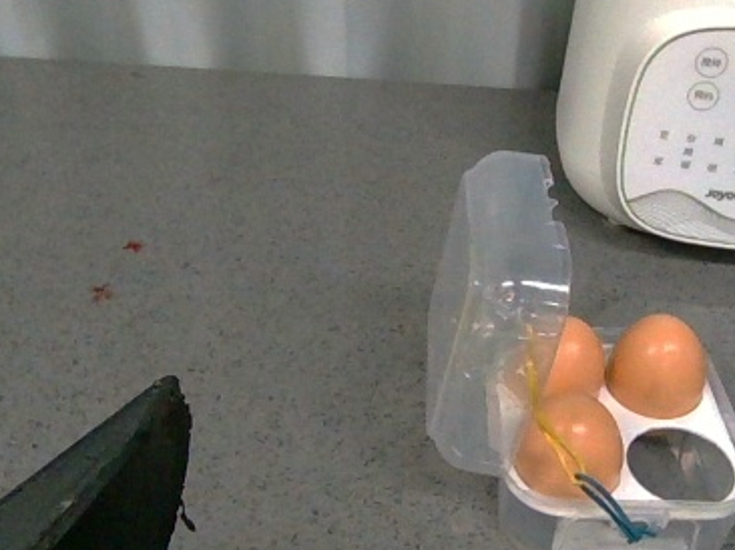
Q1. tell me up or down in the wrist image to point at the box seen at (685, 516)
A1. down

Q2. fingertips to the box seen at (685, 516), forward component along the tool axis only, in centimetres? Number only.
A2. 13.2

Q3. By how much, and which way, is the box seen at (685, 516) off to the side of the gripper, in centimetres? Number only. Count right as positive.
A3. 8.3

